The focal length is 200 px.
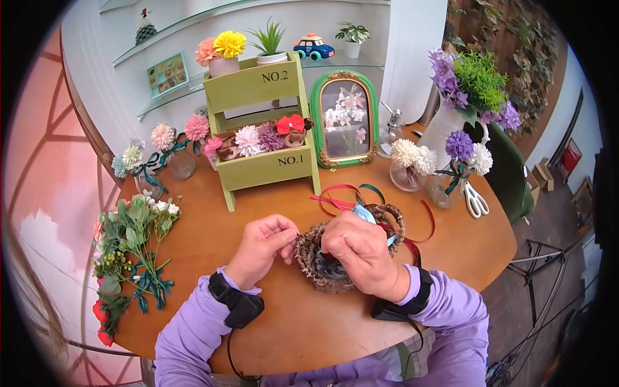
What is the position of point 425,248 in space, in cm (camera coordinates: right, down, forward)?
(25.3, 10.8, 35.9)

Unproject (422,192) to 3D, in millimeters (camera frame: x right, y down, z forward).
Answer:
(286, -15, 435)

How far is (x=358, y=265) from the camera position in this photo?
205 mm

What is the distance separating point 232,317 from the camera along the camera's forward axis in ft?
0.78

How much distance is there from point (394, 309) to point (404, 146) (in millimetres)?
319

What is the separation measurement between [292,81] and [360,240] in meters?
0.33

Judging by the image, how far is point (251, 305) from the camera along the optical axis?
0.764 feet

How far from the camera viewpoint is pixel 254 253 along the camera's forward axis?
26.2cm

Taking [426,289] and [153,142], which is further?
[153,142]

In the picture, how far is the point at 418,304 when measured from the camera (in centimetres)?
21.5

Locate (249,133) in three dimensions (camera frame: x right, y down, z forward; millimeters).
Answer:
(-108, -121, 343)

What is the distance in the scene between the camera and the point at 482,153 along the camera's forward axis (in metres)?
0.27

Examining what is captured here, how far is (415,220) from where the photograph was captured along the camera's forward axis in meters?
0.40

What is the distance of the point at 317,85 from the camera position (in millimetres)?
391

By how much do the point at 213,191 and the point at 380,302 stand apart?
466 millimetres

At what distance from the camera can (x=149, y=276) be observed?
1.068 ft

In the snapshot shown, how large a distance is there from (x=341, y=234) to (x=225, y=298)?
0.19m

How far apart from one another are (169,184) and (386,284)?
2.049 feet

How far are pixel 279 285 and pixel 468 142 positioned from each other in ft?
1.53
